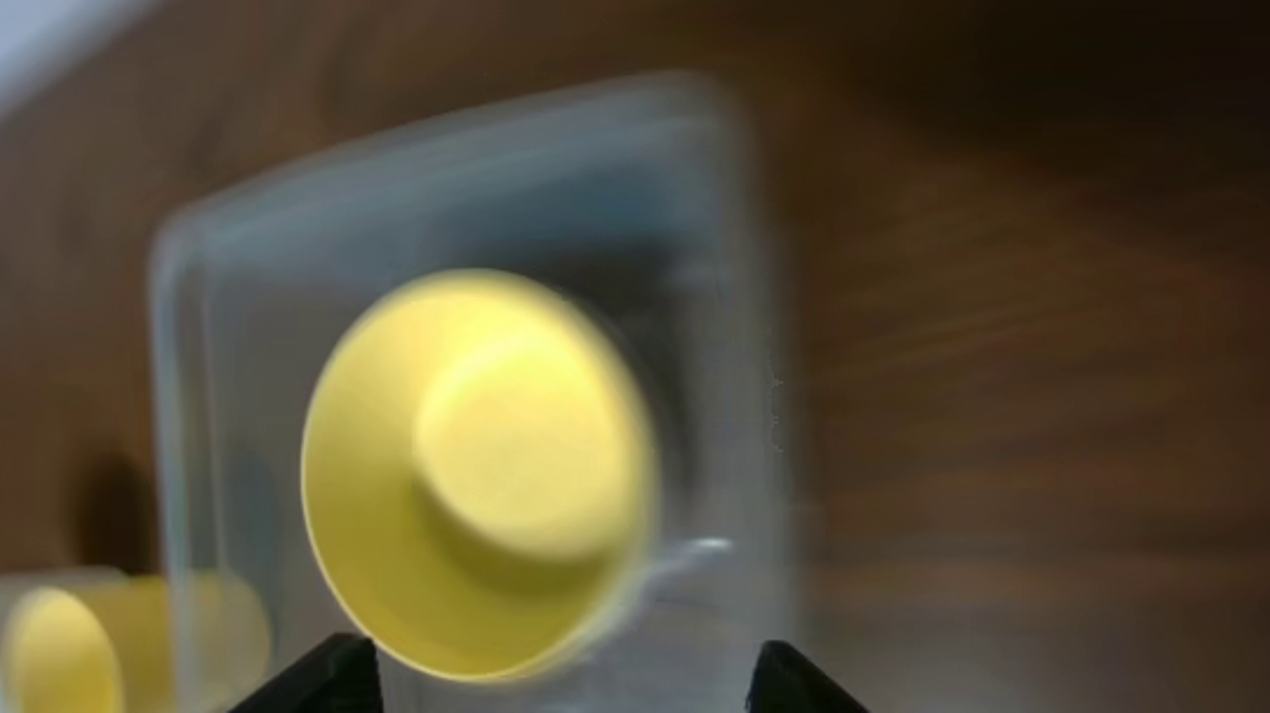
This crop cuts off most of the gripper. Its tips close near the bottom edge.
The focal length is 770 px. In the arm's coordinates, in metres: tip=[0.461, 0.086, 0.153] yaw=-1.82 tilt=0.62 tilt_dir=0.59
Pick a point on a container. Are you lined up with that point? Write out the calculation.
Container: at (575, 189)
Going straight down, the gripper lands at: (804, 517)
Error right in the image ≈ -0.081 m
Error up in the image ≈ 0.111 m
Image right, in the arm's axes = (cos(yaw), sin(yaw)) = (cos(-1.82), sin(-1.82)) = (-0.247, -0.969)
Image up, in the arm's axes = (-sin(yaw), cos(yaw)) = (0.969, -0.247)
Move = error right × image right + error up × image up = -0.081 × (-0.247, -0.969) + 0.111 × (0.969, -0.247) = (0.128, 0.051) m
Goal = tip + move = (0.461, 0.086) + (0.128, 0.051) = (0.589, 0.137) m
Length of the move = √(0.128² + 0.051²) = 0.138 m
Lined up (within 0.02 m)? 0.138 ≥ 0.02, so no
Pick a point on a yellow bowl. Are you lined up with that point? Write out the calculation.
Yellow bowl: at (480, 478)
Going straight down, the gripper lands at: (804, 517)
Error right in the image ≈ -0.101 m
Error up in the image ≈ 0.009 m
Image right, in the arm's axes = (cos(yaw), sin(yaw)) = (cos(-1.82), sin(-1.82)) = (-0.247, -0.969)
Image up, in the arm's axes = (-sin(yaw), cos(yaw)) = (0.969, -0.247)
Move = error right × image right + error up × image up = -0.101 × (-0.247, -0.969) + 0.009 × (0.969, -0.247) = (0.034, 0.096) m
Goal = tip + move = (0.461, 0.086) + (0.034, 0.096) = (0.495, 0.182) m
Length of the move = √(0.034² + 0.096²) = 0.102 m
Lined up (within 0.02 m)? 0.102 ≥ 0.02, so no
